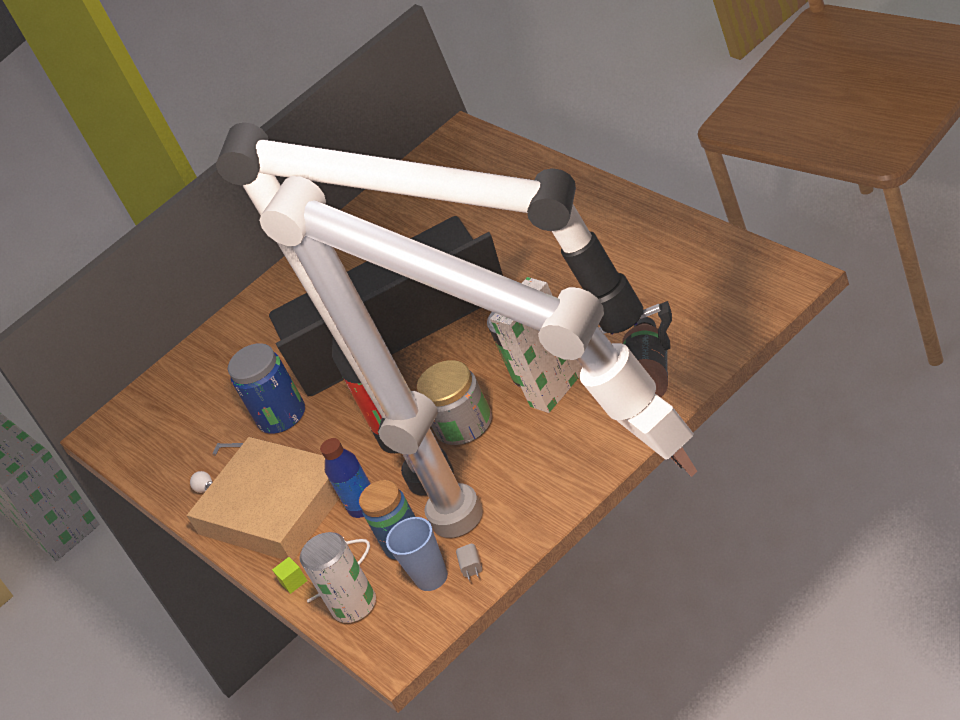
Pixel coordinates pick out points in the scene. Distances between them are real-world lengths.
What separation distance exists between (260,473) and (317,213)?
2.119 feet

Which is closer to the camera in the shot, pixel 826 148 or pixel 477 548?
pixel 477 548

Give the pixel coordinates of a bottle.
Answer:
(344, 475)

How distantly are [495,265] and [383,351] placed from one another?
1.553 ft

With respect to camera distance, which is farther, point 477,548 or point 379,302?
point 379,302

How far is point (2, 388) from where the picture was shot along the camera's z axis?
4604 millimetres

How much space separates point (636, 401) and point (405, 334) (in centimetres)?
75.0

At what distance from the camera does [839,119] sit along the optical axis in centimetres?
353.0

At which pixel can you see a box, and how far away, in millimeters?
(266, 499), 2895 millimeters

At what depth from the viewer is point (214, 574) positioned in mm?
3542

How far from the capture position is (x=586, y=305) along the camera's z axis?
2343mm

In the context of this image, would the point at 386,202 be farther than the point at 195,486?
Yes

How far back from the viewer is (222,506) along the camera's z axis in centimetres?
291.7

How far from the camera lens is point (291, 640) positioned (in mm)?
3719

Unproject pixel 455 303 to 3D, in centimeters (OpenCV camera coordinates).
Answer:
(-3.8, -8.6, 305.8)

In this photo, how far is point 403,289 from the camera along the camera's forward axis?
2.926m

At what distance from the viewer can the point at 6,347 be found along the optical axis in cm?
310.6

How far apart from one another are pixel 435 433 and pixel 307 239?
55.9 centimetres

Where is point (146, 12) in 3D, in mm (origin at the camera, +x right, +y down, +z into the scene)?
(-947, -987, 5676)
